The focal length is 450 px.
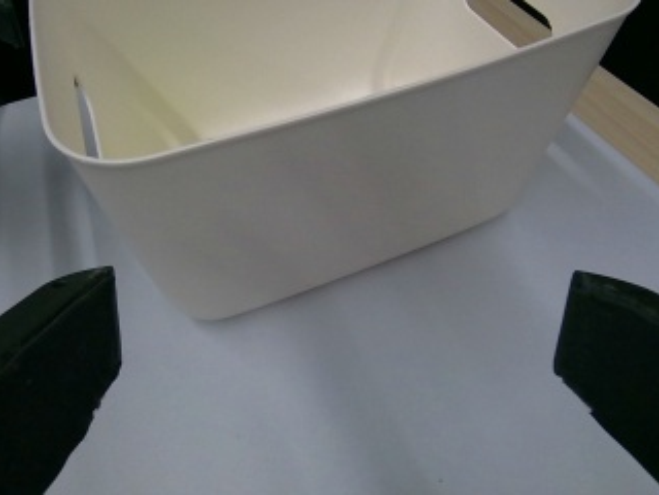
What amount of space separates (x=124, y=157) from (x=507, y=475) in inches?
11.02

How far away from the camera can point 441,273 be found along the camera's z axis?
294 millimetres

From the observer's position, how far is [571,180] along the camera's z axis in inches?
13.37

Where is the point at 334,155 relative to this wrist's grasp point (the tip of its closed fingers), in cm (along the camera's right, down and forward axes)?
(0.3, -4.3, 6.7)

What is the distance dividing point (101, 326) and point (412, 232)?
215mm

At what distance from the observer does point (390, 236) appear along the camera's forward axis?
0.260 metres

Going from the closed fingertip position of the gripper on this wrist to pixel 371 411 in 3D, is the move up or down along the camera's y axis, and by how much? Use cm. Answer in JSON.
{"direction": "down", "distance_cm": 8.2}

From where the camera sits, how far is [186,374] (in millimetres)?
253

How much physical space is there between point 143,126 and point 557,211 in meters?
0.300

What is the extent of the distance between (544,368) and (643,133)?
264 mm

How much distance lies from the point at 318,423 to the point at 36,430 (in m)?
0.198

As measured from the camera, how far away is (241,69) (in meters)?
0.332

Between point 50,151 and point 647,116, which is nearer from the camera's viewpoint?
point 50,151

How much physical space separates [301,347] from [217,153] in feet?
0.480

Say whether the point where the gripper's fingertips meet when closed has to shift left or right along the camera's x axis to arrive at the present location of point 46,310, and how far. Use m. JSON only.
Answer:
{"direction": "left", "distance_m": 0.042}

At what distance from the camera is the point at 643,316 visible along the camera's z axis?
72 mm

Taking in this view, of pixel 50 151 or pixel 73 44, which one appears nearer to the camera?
pixel 73 44

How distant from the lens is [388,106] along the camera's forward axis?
16.8 centimetres

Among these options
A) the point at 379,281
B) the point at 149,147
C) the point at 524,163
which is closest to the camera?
the point at 524,163

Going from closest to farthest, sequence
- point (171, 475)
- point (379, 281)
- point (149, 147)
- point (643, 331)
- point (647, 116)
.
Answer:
1. point (643, 331)
2. point (171, 475)
3. point (379, 281)
4. point (149, 147)
5. point (647, 116)

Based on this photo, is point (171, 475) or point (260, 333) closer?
point (171, 475)

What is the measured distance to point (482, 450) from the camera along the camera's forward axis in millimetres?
236

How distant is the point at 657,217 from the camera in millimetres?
323

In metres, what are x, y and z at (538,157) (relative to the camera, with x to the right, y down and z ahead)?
(0.119, -0.051, 0.265)

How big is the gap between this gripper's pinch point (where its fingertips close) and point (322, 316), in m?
0.167

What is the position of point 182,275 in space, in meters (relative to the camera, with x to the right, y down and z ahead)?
(-0.072, 0.014, 0.215)

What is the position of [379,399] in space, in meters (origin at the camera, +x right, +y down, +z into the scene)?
(0.027, 0.083, 0.249)
